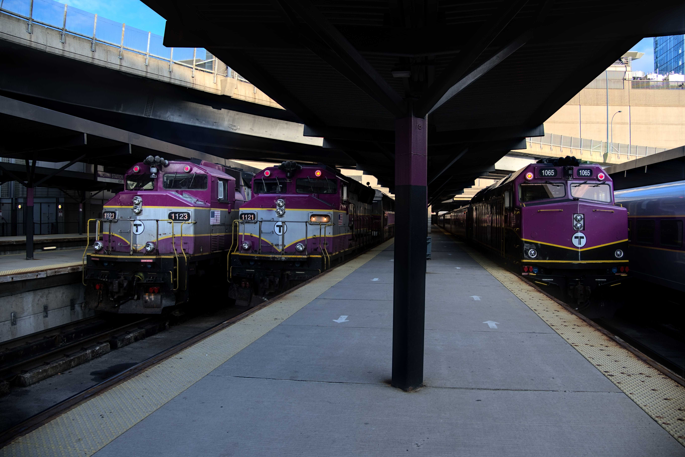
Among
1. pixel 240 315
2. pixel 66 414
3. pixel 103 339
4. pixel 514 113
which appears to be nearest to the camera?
pixel 66 414

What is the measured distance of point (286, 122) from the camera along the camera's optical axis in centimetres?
2392

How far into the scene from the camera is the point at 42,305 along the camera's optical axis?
34.1ft

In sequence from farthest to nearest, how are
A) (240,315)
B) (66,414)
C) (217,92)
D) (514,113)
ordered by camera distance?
1. (217,92)
2. (514,113)
3. (240,315)
4. (66,414)

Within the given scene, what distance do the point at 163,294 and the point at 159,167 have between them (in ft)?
10.9

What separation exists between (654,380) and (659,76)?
238 ft

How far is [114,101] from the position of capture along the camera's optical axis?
19172 mm

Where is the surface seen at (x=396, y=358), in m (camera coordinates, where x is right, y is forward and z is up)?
(0.54, 4.27, -1.31)

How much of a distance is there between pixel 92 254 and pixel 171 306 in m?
2.17

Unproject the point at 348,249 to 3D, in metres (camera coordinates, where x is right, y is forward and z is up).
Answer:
(0.21, 14.48, -0.71)

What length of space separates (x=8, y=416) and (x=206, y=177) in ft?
21.5

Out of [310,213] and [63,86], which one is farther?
[63,86]

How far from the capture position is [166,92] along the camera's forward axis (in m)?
20.7

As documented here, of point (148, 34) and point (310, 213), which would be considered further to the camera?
point (148, 34)

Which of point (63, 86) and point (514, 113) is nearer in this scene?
point (514, 113)

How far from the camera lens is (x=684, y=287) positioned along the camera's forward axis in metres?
9.20

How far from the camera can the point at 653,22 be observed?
475cm

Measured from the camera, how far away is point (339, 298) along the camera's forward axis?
334 inches

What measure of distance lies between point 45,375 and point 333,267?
7.65m

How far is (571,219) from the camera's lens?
9.70 metres

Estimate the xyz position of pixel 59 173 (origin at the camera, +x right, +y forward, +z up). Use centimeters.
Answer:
(-1016, 1515, 199)

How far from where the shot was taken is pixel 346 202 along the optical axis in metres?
13.2

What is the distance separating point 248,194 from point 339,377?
10.7 m
